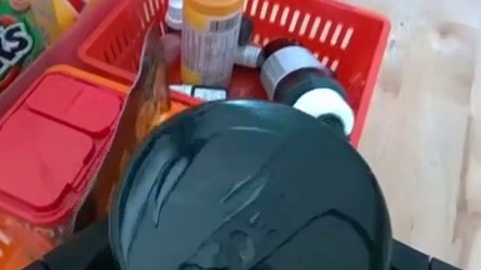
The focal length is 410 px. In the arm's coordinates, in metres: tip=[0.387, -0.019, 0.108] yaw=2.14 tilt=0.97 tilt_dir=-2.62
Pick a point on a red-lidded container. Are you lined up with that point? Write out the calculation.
Red-lidded container: pixel (46, 153)
Where the gripper would land if lowered straight down: (218, 220)
Offset right in the image ≈ -0.058 m
Offset up in the image ≈ 0.039 m
Image right, in the arm's axes = (cos(yaw), sin(yaw)) = (cos(2.14), sin(2.14)) = (-0.539, 0.842)
Image up, in the arm's axes = (-sin(yaw), cos(yaw)) = (-0.842, -0.539)
Move = offset right * image right + offset up * image up = -0.058 * (-0.539, 0.842) + 0.039 * (-0.842, -0.539) = (-0.002, -0.070) m
Goal = tip + move = (0.387, -0.019) + (-0.002, -0.070) = (0.385, -0.089) m
Distance to move = sqrt((-0.002)^2 + (-0.070)^2) = 0.070 m
Lined up (within 0.02 m)? 0.070 >= 0.02, so no
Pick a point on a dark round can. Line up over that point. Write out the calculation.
Dark round can: pixel (250, 228)
Where the gripper would land if lowered straight down: (218, 220)
Offset right in the image ≈ 0.000 m
Offset up in the image ≈ -0.018 m
Image right, in the arm's axes = (cos(yaw), sin(yaw)) = (cos(2.14), sin(2.14)) = (-0.539, 0.842)
Image up, in the arm's axes = (-sin(yaw), cos(yaw)) = (-0.842, -0.539)
Move = offset right * image right + offset up * image up = 0.000 * (-0.539, 0.842) + (-0.018) * (-0.842, -0.539) = (0.015, 0.010) m
Goal = tip + move = (0.387, -0.019) + (0.015, 0.010) = (0.402, -0.009) m
Distance to move = sqrt(0.015^2 + 0.010^2) = 0.018 m
Lined up before the move (within 0.02 m)? 0.018 < 0.02, so yes
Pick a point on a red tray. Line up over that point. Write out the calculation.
Red tray: pixel (340, 40)
Where the gripper would land if lowered straight down: (218, 220)
Offset right in the image ≈ 0.096 m
Offset up in the image ≈ 0.159 m
Image right, in the arm's axes = (cos(yaw), sin(yaw)) = (cos(2.14), sin(2.14)) = (-0.539, 0.842)
Image up, in the arm's axes = (-sin(yaw), cos(yaw)) = (-0.842, -0.539)
Move = offset right * image right + offset up * image up = 0.096 * (-0.539, 0.842) + 0.159 * (-0.842, -0.539) = (-0.186, -0.005) m
Goal = tip + move = (0.387, -0.019) + (-0.186, -0.005) = (0.201, -0.024) m
Distance to move = sqrt((-0.186)^2 + (-0.005)^2) = 0.186 m
Lined up before the move (within 0.02 m)? 0.186 >= 0.02, so no
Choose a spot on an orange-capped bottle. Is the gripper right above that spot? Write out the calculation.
Orange-capped bottle: pixel (211, 3)
Where the gripper would land if lowered straight down: (218, 220)
Offset right in the image ≈ 0.008 m
Offset up in the image ≈ 0.136 m
Image right, in the arm's axes = (cos(yaw), sin(yaw)) = (cos(2.14), sin(2.14)) = (-0.539, 0.842)
Image up, in the arm's axes = (-sin(yaw), cos(yaw)) = (-0.842, -0.539)
Move = offset right * image right + offset up * image up = 0.008 * (-0.539, 0.842) + 0.136 * (-0.842, -0.539) = (-0.119, -0.067) m
Goal = tip + move = (0.387, -0.019) + (-0.119, -0.067) = (0.268, -0.086) m
Distance to move = sqrt((-0.119)^2 + (-0.067)^2) = 0.137 m
Lined up (within 0.02 m)? 0.137 >= 0.02, so no
